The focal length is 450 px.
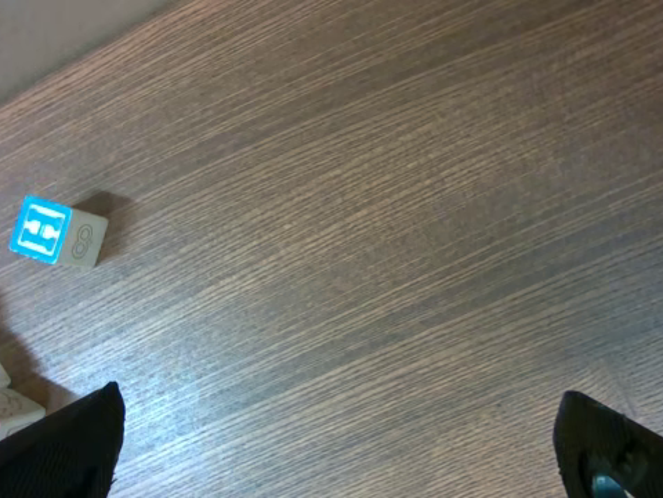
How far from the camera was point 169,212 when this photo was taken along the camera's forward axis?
0.255 meters

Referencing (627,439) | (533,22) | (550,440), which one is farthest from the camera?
(533,22)

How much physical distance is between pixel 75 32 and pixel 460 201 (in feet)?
0.792

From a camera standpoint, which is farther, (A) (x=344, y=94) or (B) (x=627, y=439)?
(A) (x=344, y=94)

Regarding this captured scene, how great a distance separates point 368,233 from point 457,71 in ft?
0.323

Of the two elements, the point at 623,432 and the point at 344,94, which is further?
the point at 344,94

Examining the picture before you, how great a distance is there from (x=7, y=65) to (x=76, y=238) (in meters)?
0.118

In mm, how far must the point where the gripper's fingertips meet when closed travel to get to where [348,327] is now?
136

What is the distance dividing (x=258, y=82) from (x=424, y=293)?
149mm

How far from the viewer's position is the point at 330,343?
9.11 inches

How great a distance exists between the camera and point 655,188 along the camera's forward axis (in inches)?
8.40

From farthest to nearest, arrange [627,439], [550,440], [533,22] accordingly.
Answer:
[533,22] > [550,440] > [627,439]

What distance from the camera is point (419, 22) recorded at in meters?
0.242

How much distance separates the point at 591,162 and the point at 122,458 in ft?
0.952

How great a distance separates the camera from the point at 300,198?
0.243m

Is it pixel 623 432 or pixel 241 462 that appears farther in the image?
pixel 241 462

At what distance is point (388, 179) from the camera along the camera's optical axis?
0.236m

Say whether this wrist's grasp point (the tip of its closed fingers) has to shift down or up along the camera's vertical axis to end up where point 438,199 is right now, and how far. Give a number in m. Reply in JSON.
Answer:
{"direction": "up", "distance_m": 0.060}

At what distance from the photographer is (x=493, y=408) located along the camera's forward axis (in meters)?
0.215

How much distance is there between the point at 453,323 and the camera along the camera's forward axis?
0.729ft

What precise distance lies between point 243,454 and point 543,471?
147mm

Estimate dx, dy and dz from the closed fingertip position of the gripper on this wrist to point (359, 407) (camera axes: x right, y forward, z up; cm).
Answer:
(1.3, 13.1, -4.5)

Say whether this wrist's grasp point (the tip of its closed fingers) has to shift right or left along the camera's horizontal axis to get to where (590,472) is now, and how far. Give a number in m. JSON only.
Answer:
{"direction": "right", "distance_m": 0.047}

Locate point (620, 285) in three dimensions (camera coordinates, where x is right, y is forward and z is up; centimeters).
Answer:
(13.9, 21.1, -1.8)

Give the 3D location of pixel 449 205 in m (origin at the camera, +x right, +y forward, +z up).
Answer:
(0.061, 0.229, 0.022)

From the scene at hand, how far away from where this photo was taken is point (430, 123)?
23.5 centimetres

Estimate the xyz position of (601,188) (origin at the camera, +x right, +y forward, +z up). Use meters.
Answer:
(0.134, 0.217, 0.030)
